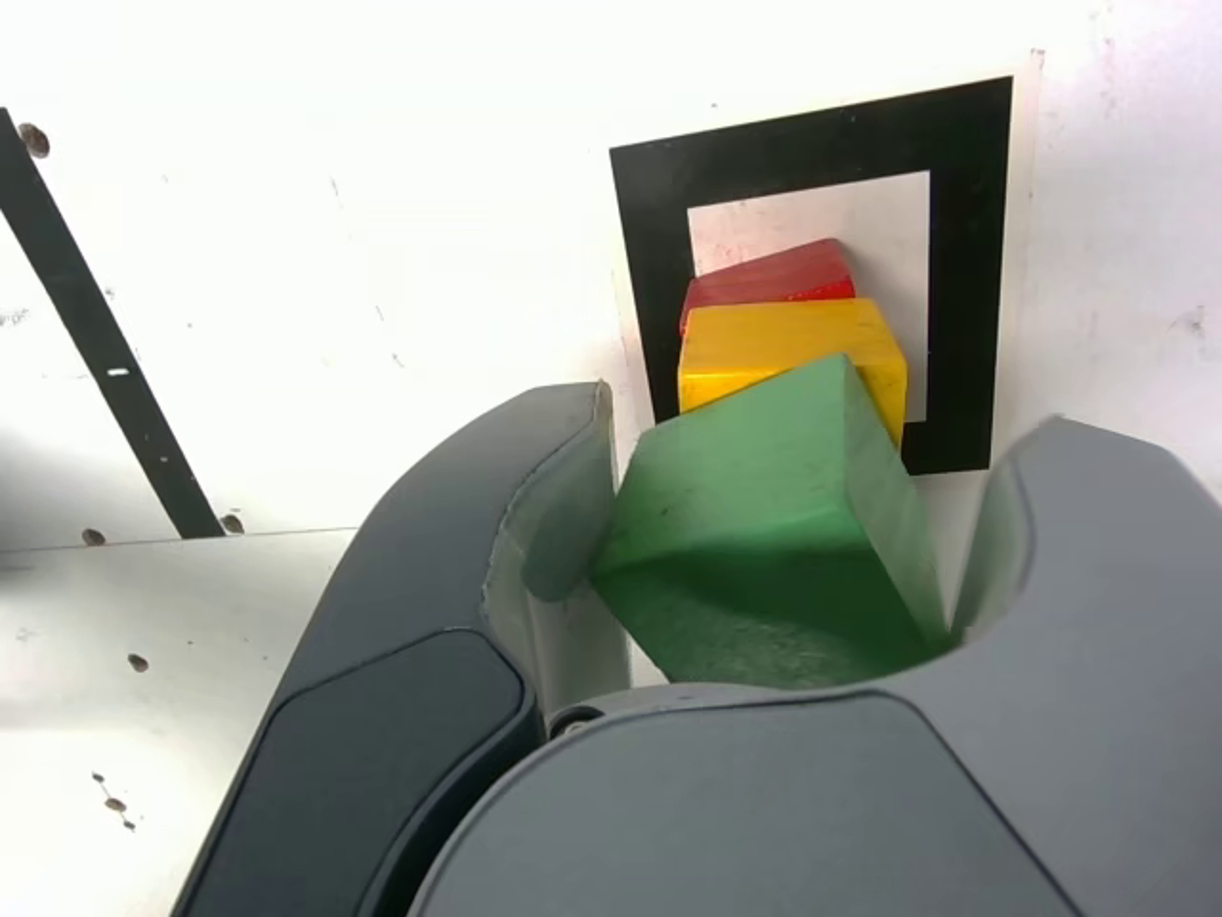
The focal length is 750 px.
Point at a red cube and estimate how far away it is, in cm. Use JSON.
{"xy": [764, 279], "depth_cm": 18.3}
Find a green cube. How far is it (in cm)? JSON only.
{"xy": [776, 537], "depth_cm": 10.3}
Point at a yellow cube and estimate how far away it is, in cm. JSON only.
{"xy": [783, 356], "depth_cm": 13.7}
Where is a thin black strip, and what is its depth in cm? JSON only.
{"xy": [96, 344], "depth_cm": 24.8}
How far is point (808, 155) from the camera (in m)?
0.188
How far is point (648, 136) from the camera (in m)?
0.192
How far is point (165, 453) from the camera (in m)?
0.266
